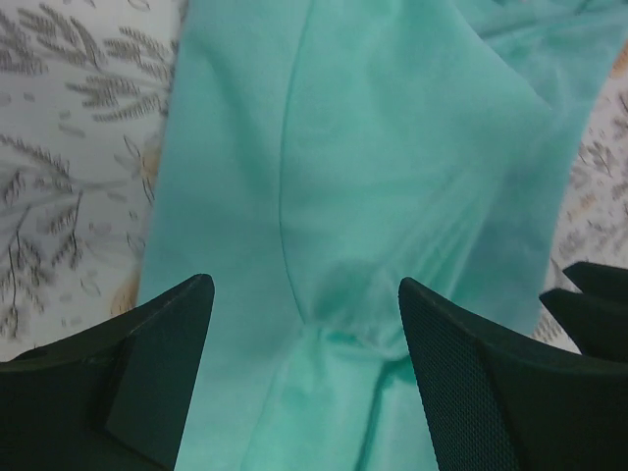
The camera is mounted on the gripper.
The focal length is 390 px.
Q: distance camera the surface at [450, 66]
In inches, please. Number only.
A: 7.1
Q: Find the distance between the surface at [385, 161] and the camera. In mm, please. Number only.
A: 190
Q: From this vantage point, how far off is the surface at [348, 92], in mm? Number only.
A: 176
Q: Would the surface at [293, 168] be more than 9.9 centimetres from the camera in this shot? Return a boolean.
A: true
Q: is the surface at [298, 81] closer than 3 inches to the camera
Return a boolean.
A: false
